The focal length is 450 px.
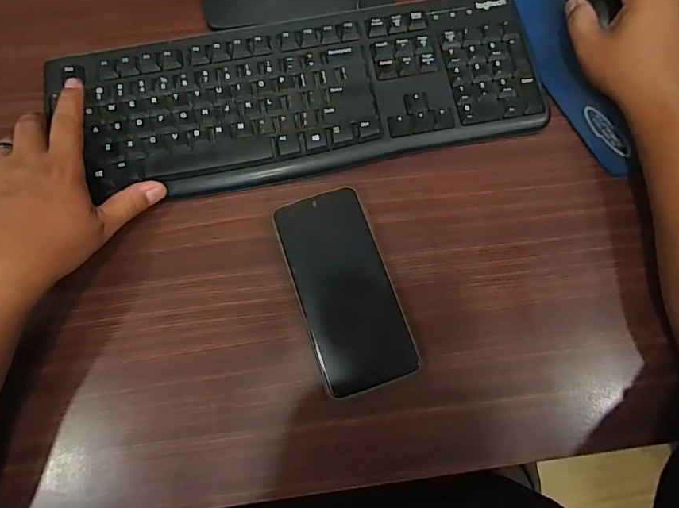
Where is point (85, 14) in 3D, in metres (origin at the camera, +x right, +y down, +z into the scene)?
(-0.258, -0.243, 0.451)

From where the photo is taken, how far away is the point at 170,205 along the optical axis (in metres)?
0.39

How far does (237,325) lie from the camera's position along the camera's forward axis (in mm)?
366

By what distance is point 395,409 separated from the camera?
344 mm

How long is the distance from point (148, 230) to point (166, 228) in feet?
0.05

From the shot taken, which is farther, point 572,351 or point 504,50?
point 504,50

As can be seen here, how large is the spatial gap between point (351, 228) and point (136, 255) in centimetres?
18.3

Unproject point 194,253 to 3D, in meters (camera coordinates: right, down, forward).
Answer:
(-0.123, 0.000, 0.380)

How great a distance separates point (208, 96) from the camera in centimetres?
39.4

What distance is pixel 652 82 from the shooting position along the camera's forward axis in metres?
0.36

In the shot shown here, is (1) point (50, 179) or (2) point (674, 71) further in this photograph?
(2) point (674, 71)

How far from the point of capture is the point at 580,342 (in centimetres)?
36.4

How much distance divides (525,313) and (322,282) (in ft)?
0.55

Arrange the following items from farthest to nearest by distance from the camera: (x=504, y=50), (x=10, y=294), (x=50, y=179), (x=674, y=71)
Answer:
(x=504, y=50), (x=674, y=71), (x=50, y=179), (x=10, y=294)

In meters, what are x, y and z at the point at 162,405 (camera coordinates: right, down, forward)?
(-0.138, 0.118, 0.347)

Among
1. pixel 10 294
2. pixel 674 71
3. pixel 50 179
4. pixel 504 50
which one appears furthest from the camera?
pixel 504 50

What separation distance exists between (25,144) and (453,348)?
0.36 metres

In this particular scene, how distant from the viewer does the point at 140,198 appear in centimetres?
36.2

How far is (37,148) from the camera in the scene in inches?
13.18

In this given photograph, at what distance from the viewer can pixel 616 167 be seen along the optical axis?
0.40m

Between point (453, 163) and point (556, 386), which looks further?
point (453, 163)

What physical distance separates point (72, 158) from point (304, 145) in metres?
0.18

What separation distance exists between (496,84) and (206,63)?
0.859ft
